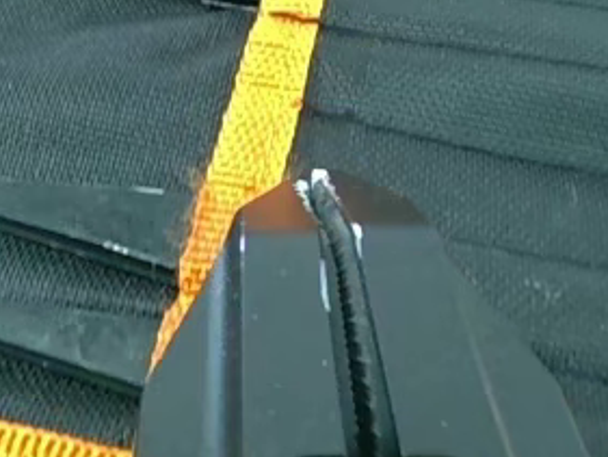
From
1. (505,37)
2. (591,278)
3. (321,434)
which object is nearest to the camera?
(321,434)

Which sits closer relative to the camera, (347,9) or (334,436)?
(334,436)

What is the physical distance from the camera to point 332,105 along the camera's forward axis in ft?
0.407

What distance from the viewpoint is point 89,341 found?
10.1 cm

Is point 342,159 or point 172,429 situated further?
point 342,159

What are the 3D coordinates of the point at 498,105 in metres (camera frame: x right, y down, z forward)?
(0.028, -0.018, 0.124)

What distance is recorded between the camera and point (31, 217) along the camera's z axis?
110mm

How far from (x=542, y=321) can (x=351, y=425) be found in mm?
51

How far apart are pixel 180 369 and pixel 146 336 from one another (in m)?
0.037

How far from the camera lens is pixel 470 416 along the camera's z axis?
6.3 centimetres

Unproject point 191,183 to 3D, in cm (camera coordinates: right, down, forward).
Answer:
(-1.6, -0.6, 11.6)

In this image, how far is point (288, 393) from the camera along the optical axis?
62mm

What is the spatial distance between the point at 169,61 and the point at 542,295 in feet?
0.208

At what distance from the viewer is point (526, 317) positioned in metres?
0.106

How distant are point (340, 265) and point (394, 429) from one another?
0.019 m

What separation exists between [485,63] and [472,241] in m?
0.030

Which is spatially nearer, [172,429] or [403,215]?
[172,429]

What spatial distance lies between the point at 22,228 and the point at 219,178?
0.089 feet

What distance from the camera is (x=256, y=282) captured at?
7.1 centimetres

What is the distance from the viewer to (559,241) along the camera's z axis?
0.113 meters

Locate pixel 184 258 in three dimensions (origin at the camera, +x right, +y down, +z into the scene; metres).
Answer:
(-0.015, 0.004, 0.107)

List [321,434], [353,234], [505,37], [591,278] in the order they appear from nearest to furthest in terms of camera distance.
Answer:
[321,434] → [353,234] → [591,278] → [505,37]

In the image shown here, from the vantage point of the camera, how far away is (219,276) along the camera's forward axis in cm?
7.7
